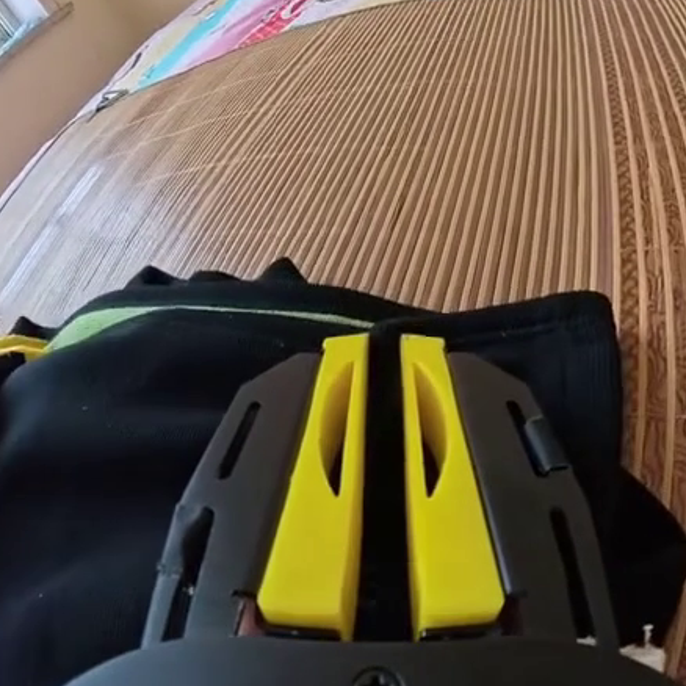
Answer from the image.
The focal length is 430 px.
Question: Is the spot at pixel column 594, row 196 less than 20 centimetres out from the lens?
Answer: No

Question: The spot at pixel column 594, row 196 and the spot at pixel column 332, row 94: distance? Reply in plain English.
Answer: A straight line from the spot at pixel column 594, row 196 to the spot at pixel column 332, row 94 would be 31.7 centimetres long.

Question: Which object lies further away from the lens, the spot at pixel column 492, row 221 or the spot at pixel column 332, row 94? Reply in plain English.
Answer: Comparing how far the spot at pixel column 492, row 221 and the spot at pixel column 332, row 94 are from the camera, the farther is the spot at pixel column 332, row 94.

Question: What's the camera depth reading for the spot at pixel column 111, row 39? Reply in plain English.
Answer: The spot at pixel column 111, row 39 appears at a camera distance of 145.2 centimetres.

